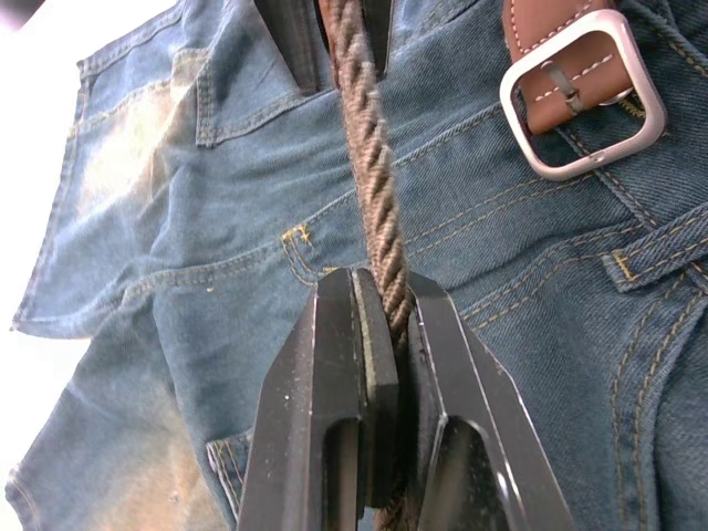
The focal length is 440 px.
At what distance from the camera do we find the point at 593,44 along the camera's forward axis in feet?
0.452

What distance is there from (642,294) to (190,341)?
0.202 m

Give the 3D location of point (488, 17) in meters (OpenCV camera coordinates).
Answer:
(0.062, -0.108, 0.191)

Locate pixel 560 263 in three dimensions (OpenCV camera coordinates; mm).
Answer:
(74, 1, 152)

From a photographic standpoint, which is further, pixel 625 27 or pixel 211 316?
pixel 211 316

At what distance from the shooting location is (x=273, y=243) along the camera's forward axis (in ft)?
0.754

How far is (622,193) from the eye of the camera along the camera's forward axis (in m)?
0.145

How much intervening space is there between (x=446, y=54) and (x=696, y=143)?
0.359ft

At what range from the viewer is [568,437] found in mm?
134

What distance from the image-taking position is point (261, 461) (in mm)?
55

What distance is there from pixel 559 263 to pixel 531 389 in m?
0.045

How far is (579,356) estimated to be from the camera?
0.140m

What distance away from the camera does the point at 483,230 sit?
17.0 cm

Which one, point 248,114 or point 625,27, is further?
point 248,114

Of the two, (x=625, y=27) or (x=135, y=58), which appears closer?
(x=625, y=27)

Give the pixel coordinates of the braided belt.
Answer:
(371, 178)

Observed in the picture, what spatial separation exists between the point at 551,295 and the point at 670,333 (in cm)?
3.6

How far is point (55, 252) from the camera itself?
1.082 feet
